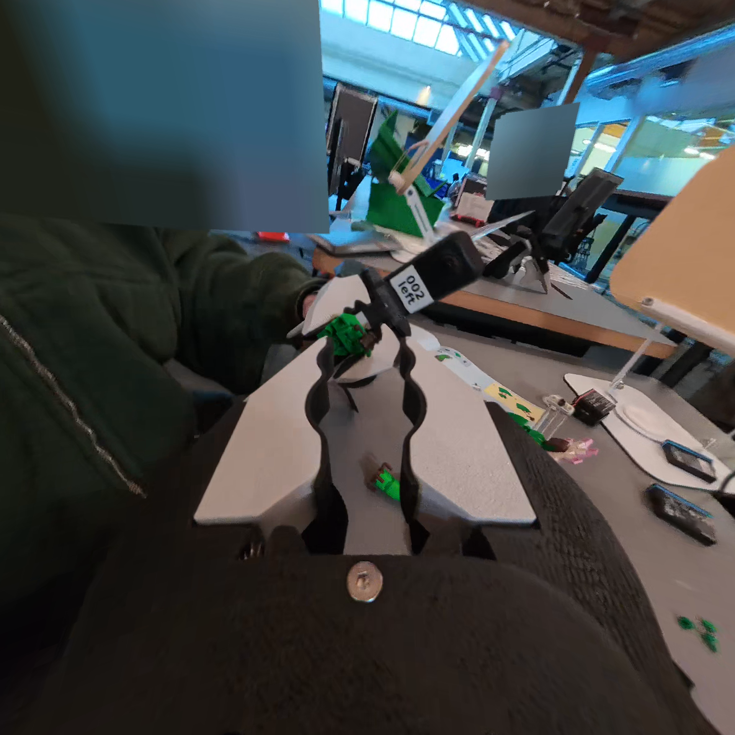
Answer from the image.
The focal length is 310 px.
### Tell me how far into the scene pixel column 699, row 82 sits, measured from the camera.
About 404.7 cm from the camera.

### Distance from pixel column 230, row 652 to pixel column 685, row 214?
roughly 65.9 cm

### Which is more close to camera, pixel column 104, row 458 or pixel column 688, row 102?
Pixel column 104, row 458, it seems.

